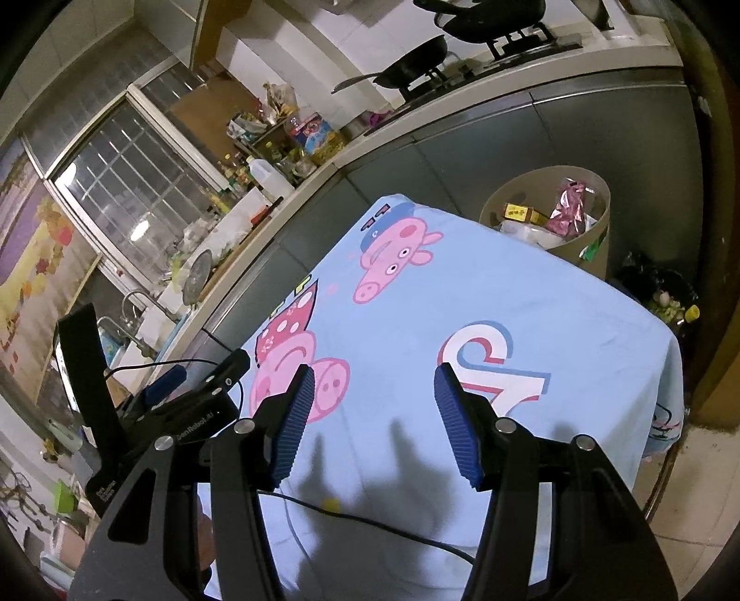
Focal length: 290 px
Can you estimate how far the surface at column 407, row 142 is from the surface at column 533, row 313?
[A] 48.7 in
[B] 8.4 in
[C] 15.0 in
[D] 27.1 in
[D] 27.1 in
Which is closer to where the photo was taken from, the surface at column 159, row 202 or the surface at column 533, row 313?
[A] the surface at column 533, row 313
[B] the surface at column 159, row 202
[A] the surface at column 533, row 313
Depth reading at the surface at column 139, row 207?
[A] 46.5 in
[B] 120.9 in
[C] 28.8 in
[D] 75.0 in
[A] 46.5 in
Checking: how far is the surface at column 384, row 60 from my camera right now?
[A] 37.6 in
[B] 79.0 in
[A] 37.6 in
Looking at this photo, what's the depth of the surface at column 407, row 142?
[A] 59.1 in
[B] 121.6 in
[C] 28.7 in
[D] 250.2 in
[C] 28.7 in
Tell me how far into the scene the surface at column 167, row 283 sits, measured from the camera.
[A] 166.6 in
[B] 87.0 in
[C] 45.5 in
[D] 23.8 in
[C] 45.5 in
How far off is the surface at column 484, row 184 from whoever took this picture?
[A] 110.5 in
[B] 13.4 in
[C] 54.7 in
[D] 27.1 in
[D] 27.1 in
